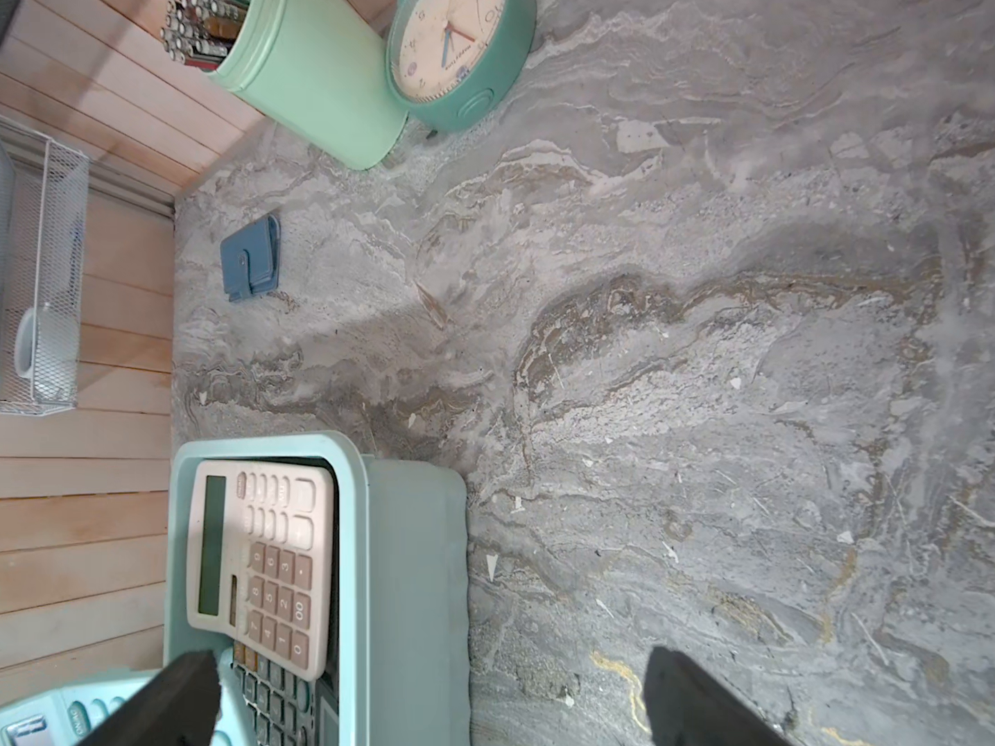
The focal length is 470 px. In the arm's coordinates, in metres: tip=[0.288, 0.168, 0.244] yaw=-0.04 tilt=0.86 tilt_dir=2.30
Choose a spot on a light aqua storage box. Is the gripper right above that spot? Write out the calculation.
Light aqua storage box: pixel (403, 700)
Spot straight below the gripper: (684, 541)
Error right in the picture ≈ -0.136 m
Error up in the picture ≈ -0.089 m
Picture right, in the arm's axes = (cos(yaw), sin(yaw)) = (cos(-0.04), sin(-0.04)) = (0.999, -0.040)
Picture up, in the arm's axes = (-sin(yaw), cos(yaw)) = (0.040, 0.999)
Move = error right * picture right + error up * picture up = -0.136 * (0.999, -0.040) + (-0.089) * (0.040, 0.999) = (-0.139, -0.083) m
Goal = tip + move = (0.288, 0.168) + (-0.139, -0.083) = (0.149, 0.085) m
Length of the move = sqrt((-0.139)^2 + (-0.083)^2) = 0.162 m
Lined up (within 0.02 m)? 0.162 >= 0.02, so no
